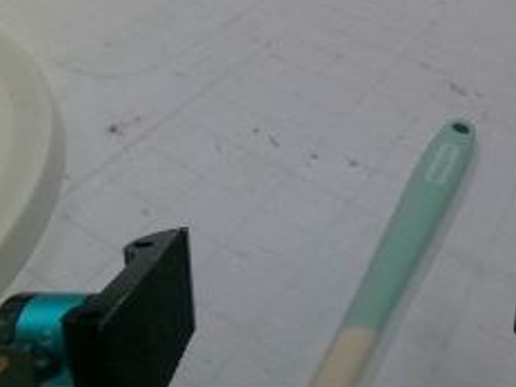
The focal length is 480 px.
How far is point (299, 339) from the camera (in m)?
0.132
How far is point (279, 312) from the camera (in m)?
0.137
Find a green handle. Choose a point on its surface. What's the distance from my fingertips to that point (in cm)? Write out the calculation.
Where the fingertips would meet: pixel (350, 267), depth ≈ 11.4 cm
Green handle: pixel (432, 187), depth ≈ 17.1 cm
Ahead = object depth − fingertip depth = 17.1 − 11.4 = 5.7 cm
Right of the fingertips ≈ 3.4 cm
Down from the fingertips ≈ -2.4 cm
Straight-line distance = √(ahead² + right² + down²) = √(5.7² + 3.4² + (-2.4)²) = 7.1 cm
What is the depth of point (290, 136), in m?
0.185
